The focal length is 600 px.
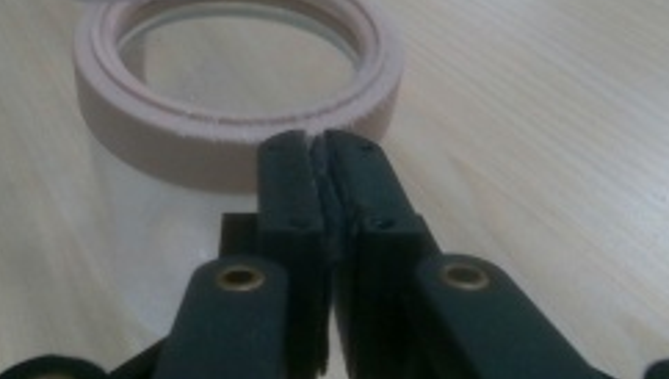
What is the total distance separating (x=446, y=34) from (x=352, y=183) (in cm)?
26.1

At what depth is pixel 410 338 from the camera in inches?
3.07

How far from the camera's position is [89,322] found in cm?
18.2

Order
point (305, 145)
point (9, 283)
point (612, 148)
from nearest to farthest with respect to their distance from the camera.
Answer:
point (305, 145) < point (9, 283) < point (612, 148)

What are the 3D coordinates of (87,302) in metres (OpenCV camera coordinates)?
(-0.079, 0.036, 0.186)

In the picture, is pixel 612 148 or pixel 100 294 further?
pixel 612 148

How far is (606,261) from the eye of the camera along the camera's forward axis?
234mm

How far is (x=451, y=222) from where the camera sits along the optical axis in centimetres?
23.4

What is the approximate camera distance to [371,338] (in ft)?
0.261

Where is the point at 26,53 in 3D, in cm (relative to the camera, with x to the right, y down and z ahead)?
(-14.7, -6.4, 26.6)

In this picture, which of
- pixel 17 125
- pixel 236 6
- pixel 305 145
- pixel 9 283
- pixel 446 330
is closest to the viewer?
pixel 446 330

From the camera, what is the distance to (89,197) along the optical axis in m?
0.215

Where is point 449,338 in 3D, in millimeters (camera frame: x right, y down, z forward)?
(11, 15, 64)

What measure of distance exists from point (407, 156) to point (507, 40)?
0.117 metres

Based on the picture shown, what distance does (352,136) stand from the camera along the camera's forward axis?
9.9 cm

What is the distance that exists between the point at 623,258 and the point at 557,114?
0.082 metres

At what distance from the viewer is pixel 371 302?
0.078 meters

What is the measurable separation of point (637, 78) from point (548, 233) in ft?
0.437

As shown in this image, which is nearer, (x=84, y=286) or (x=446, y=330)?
(x=446, y=330)

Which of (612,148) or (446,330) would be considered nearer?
(446,330)

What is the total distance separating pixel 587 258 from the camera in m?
0.233

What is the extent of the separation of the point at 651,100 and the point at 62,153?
10.82 inches
